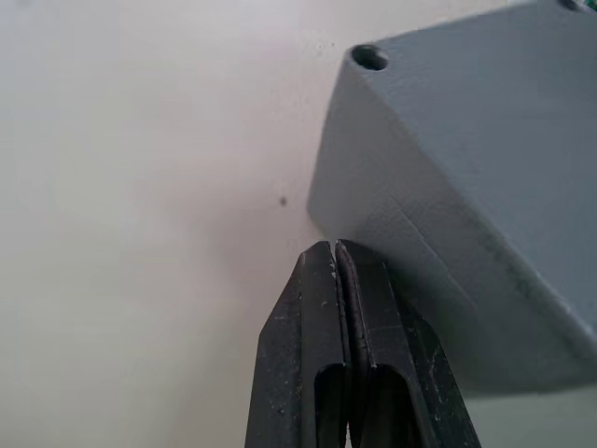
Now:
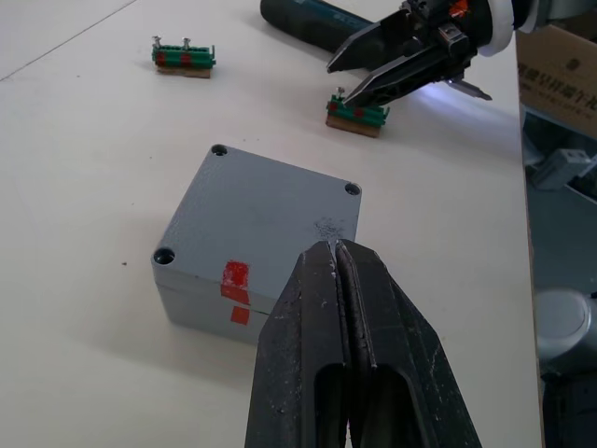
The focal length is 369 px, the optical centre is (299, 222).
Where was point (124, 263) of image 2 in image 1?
[282, 200]
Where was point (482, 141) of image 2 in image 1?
out of view
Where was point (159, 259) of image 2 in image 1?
moved
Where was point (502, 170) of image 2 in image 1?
out of view
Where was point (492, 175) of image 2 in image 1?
out of view
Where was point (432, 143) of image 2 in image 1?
out of view
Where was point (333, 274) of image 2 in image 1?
on the gripper
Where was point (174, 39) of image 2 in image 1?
out of view
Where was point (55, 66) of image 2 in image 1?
out of view
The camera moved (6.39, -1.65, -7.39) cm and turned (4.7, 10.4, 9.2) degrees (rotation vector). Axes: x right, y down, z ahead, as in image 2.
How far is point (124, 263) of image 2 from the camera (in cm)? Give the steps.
In image 1: (282, 200)
Lens distortion: small
Corrected for the turn = (282, 200) rotated by (-4.7, -10.4, -9.2) degrees = (213, 239)
Shift in x = 213 - 124 = 89 px
Pixels from centre = 213 - 299 = -86 px
Depth = (focal length × move right - pixels from centre × move ahead) / shift = (369 × 6.39 - (-86) × (-7.39)) / 89 = (2357.91 - 635.54) / 89 = 1722.37 / 89 = 19.4 cm
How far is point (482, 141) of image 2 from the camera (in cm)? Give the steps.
In image 1: out of view, so can't triangulate
Depth ≈ 32.7 cm
